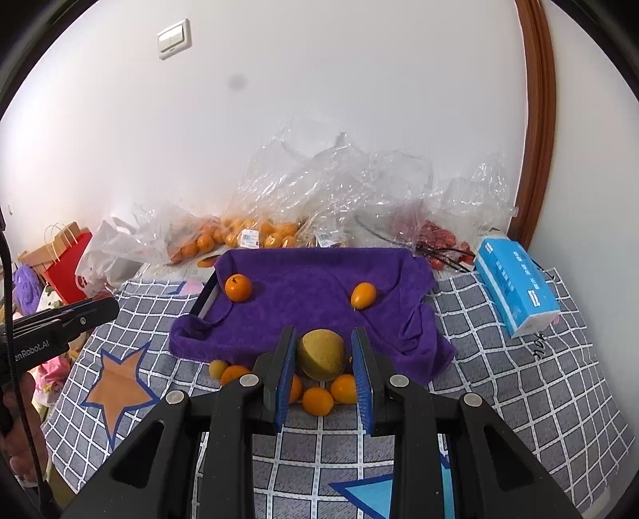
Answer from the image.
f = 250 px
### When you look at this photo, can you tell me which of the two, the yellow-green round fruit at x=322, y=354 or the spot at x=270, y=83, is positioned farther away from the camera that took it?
the spot at x=270, y=83

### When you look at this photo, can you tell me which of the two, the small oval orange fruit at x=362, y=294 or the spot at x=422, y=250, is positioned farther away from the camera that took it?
the spot at x=422, y=250

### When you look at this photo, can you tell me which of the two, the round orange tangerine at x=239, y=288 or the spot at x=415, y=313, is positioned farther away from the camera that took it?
the round orange tangerine at x=239, y=288

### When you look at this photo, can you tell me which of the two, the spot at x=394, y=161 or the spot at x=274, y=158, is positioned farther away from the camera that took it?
the spot at x=274, y=158

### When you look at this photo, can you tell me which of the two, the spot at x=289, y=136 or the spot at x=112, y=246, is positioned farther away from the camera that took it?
the spot at x=289, y=136

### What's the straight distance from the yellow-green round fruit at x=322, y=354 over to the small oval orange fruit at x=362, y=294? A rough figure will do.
9 inches

